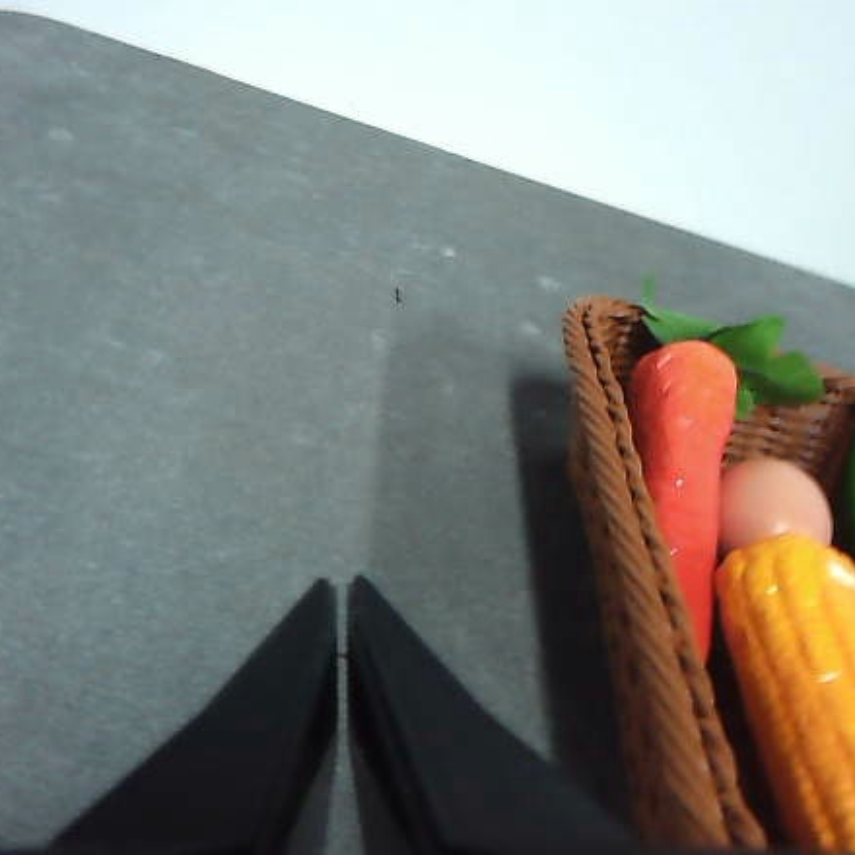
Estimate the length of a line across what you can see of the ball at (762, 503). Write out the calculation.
True size ≈ 4.1 cm
Opposite edges: (721, 506), (826, 500)
Size in the image = √((826 − 721)² + (506 − 500)²) = 105 px
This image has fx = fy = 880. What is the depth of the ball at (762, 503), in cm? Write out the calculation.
Depth = focal length × true size / size in the image = 880 × 4.1 / 105 = 34.4 cm
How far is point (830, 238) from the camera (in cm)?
74.2
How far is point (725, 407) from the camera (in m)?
0.343
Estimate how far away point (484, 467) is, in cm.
37.9
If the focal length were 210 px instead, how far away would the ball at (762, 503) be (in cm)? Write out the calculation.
Depth = focal length × true size / size in the image = 210 × 4.1 / 105 = 8.2 cm
